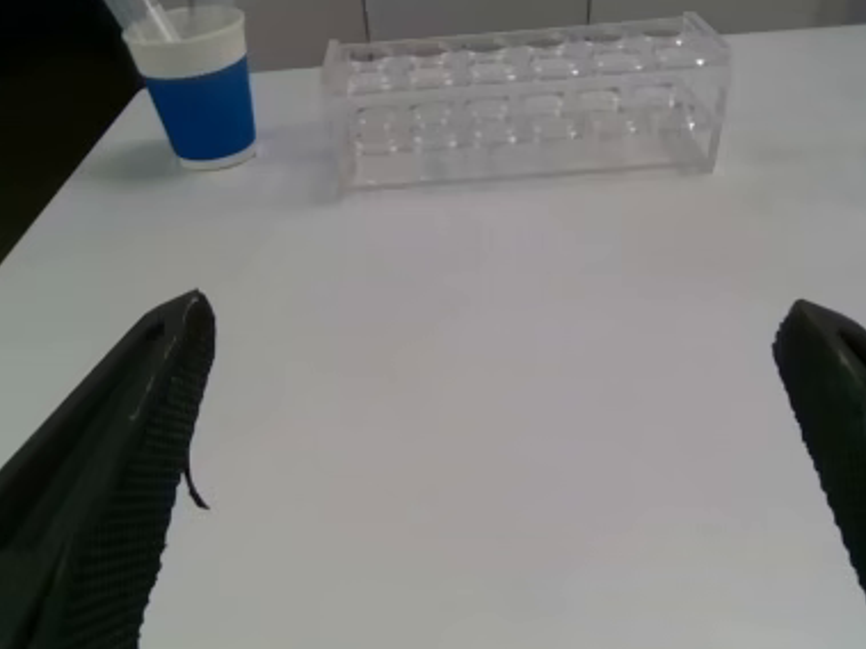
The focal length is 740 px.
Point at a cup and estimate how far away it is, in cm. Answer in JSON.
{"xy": [193, 67], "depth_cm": 46.2}
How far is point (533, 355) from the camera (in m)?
0.342
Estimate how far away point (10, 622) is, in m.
0.067
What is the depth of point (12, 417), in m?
0.338
